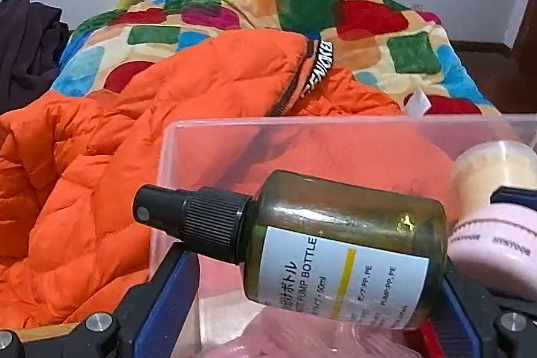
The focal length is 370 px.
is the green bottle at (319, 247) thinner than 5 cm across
yep
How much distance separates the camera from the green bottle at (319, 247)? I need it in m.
0.086 m
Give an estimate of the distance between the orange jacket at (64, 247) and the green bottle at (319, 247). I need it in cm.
21.5 cm
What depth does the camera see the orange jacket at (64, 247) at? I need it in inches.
8.3 in
